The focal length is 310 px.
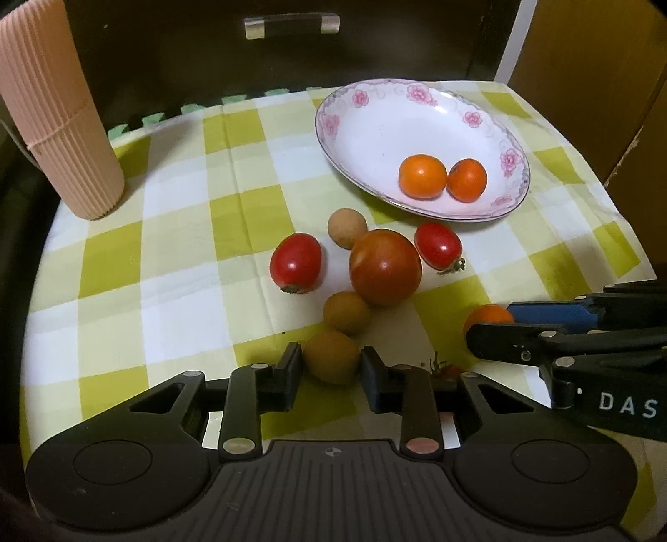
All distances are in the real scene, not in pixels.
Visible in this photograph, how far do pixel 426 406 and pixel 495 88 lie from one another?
436 millimetres

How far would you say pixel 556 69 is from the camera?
52.0 cm

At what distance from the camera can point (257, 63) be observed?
0.258m

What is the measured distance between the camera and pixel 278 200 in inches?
8.71

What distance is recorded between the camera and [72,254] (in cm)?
18.4

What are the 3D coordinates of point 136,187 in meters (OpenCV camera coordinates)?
(-0.166, -0.081, 0.220)

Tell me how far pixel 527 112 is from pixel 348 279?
1.180 ft

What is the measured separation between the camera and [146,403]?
0.074 m

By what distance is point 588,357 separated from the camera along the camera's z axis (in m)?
0.075

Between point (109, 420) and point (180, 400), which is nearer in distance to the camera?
point (109, 420)

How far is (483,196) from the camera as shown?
225 millimetres

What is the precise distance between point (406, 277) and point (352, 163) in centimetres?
11.1

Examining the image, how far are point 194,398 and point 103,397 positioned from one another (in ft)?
0.396

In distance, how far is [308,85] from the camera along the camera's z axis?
29.7cm

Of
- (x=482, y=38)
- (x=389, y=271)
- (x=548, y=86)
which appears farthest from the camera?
(x=548, y=86)

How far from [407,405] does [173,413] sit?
64mm

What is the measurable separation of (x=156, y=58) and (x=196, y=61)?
0.142 feet

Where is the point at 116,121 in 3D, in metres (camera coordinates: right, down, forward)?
(-0.241, -0.181, 0.252)

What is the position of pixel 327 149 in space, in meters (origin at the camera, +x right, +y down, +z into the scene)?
(-0.003, -0.093, 0.206)

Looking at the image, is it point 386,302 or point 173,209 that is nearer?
point 386,302

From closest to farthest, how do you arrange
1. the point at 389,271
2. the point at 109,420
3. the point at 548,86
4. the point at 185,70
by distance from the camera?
the point at 109,420 → the point at 389,271 → the point at 185,70 → the point at 548,86

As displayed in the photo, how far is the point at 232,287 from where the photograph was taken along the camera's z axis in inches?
7.35
